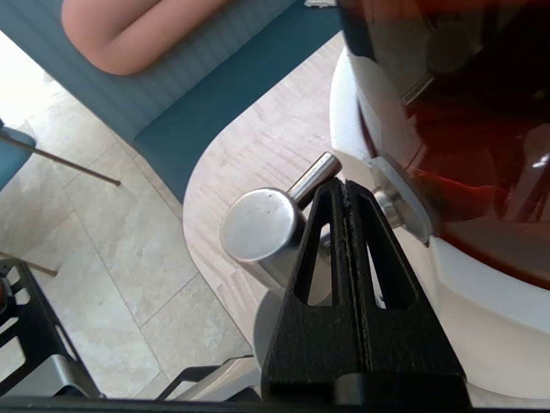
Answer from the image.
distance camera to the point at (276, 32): 111 cm
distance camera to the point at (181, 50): 108 cm
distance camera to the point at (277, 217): 11 cm
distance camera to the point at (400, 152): 12 cm
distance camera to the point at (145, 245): 155 cm
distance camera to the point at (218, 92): 107 cm
